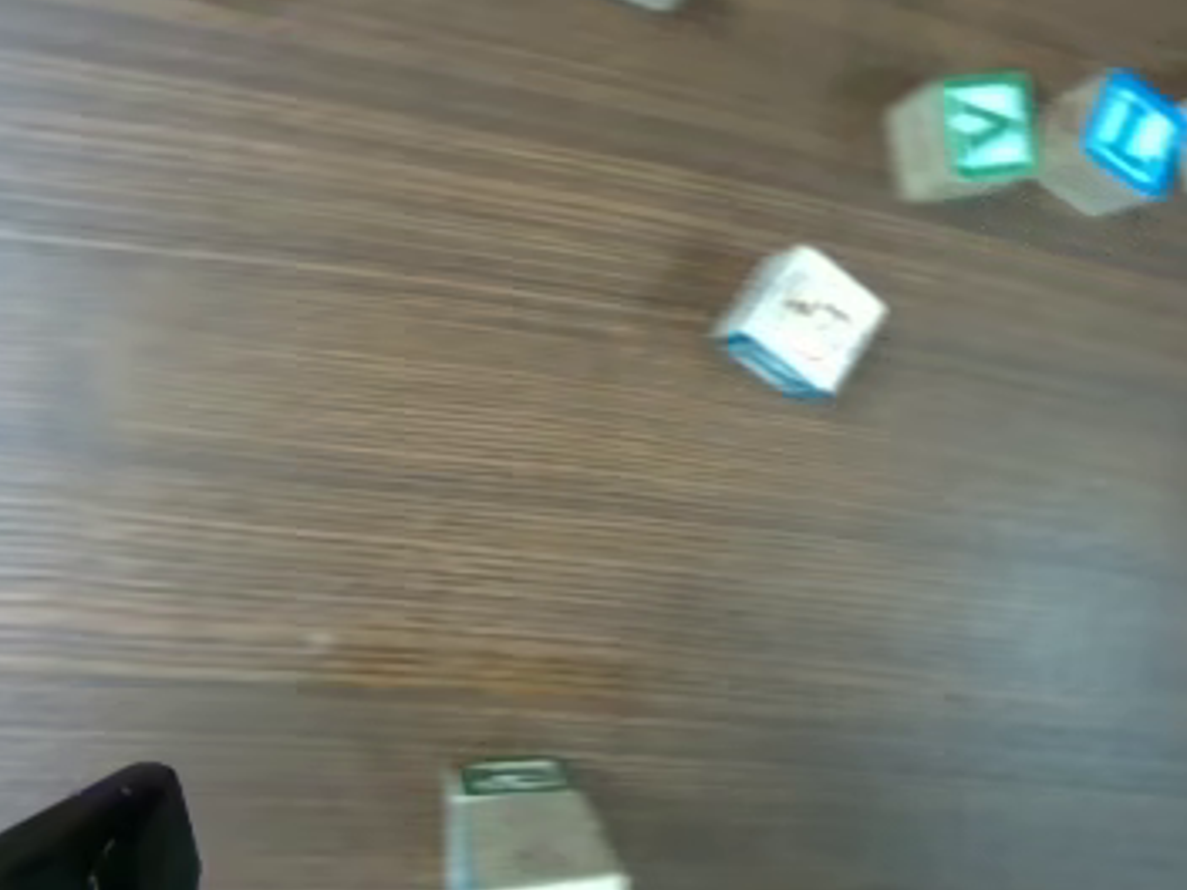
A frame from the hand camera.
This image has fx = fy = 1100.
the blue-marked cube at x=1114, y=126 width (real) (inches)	1.7
